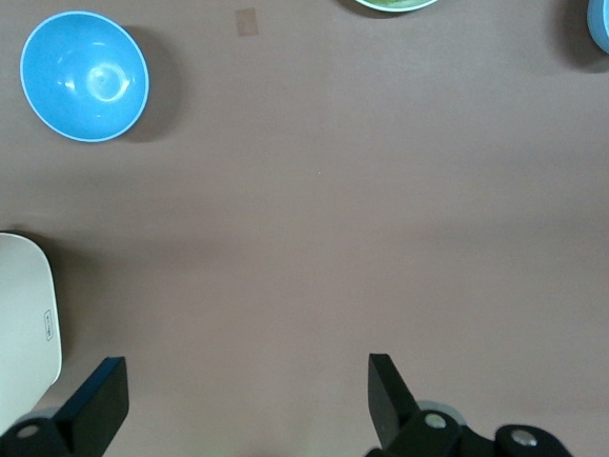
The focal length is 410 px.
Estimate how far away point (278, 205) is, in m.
0.537
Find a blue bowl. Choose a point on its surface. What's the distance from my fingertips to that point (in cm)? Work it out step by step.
Where the fingertips would meet: pixel (250, 363), depth: about 16.4 cm
Blue bowl: pixel (84, 77), depth: about 47.8 cm
Forward = object depth - fingertip depth = 47.8 - 16.4 = 31.4 cm
Right of the fingertips: about -21.5 cm
Down from the fingertips: about -21.7 cm
Distance = sqrt(forward^2 + right^2 + down^2) = sqrt(31.4^2 + (-21.5)^2 + (-21.7)^2) = 43.8 cm
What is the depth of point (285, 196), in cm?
53.4
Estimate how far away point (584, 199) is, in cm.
55.4
